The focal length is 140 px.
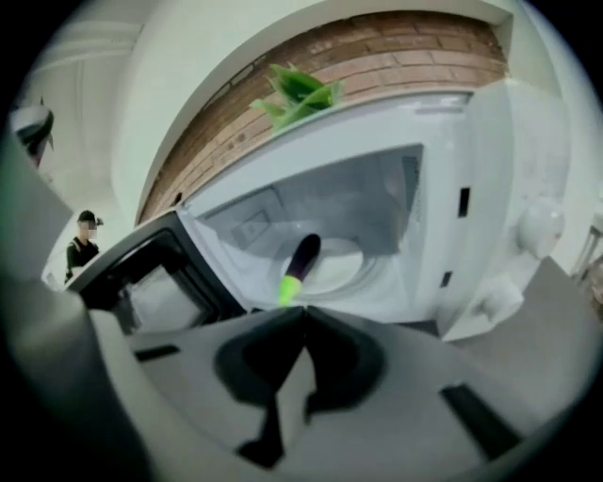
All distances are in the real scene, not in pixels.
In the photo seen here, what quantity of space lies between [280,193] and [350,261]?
11.17 inches

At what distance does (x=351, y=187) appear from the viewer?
32.9 centimetres

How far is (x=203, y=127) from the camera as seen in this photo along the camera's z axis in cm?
47.2

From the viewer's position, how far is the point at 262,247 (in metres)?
0.339

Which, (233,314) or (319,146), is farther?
(233,314)

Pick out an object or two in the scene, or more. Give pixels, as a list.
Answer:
- white microwave [472,207]
- green plant [300,90]
- dark purple eggplant [301,259]

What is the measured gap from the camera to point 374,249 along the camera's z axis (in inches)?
9.92

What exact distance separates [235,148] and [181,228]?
480mm

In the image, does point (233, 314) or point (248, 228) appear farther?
point (248, 228)

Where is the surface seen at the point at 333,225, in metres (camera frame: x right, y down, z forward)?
(0.083, -0.038, 0.397)

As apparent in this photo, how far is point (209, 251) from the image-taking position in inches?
8.37

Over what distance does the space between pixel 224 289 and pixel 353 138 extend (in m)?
0.284

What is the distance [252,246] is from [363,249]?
0.788 feet

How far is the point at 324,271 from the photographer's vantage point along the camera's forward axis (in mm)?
248

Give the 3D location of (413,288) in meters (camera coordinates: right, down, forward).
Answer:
(0.123, 0.056, 0.132)

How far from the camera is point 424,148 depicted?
63mm

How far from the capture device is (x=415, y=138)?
6.1 cm

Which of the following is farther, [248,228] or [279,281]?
[248,228]
